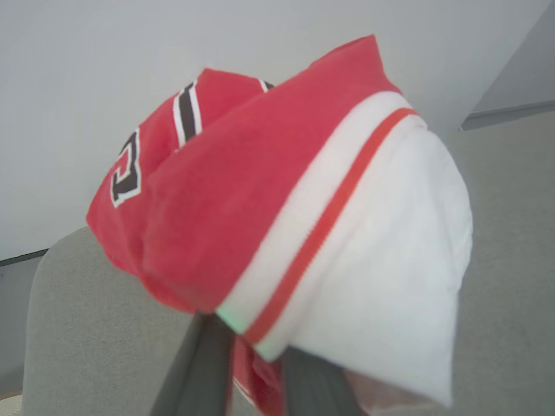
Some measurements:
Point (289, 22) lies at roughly 35.5 cm from the camera.
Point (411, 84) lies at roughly 51.2 cm from the camera.
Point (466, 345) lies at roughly 31.7 cm from the camera.
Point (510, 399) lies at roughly 29.8 cm from the camera.
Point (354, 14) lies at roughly 36.8 cm from the camera.
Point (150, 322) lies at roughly 33.2 cm from the camera.
